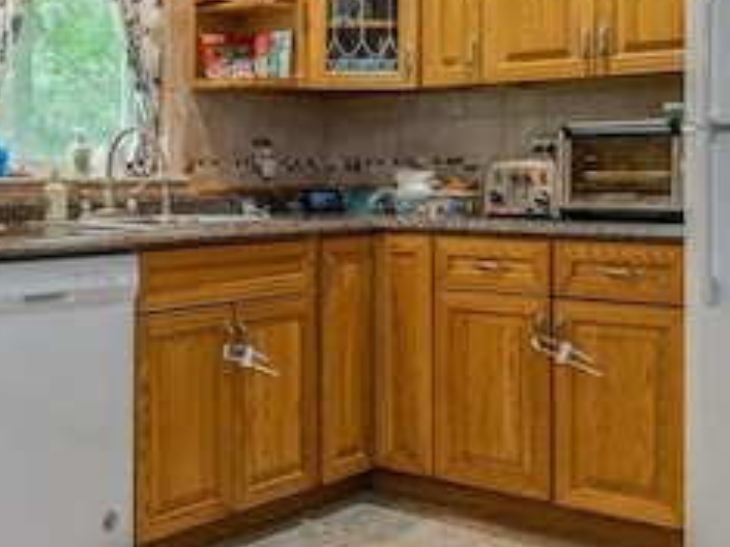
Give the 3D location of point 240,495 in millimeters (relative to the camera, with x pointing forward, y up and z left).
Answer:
(3192, -599, 342)

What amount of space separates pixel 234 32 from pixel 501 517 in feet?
5.96

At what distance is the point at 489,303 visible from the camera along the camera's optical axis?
11.4 ft

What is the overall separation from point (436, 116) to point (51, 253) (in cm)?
206

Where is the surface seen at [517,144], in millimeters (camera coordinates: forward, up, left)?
(4134, 443, -500)

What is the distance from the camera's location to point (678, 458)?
3226 mm

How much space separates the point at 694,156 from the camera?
117 inches

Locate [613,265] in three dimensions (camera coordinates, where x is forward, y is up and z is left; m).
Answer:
(3.28, 0.03, -0.64)

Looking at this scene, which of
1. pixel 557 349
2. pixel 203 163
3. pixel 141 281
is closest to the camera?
pixel 141 281

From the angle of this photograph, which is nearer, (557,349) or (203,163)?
(557,349)

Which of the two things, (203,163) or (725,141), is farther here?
(203,163)

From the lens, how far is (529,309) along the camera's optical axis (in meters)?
3.41

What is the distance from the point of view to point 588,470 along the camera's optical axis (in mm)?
3369

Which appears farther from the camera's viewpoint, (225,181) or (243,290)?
(225,181)

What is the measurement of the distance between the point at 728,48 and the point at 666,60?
68 centimetres

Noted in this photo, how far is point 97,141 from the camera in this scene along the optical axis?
12.1 ft

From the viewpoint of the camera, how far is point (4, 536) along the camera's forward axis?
98.7 inches

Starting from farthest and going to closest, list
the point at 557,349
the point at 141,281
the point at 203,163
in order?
the point at 203,163
the point at 557,349
the point at 141,281

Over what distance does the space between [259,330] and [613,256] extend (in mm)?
956

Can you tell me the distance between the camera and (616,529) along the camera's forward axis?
343 centimetres

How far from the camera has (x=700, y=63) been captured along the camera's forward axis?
295 centimetres

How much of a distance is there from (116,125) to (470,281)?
1.23 meters

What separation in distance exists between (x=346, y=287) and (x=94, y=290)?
3.39ft
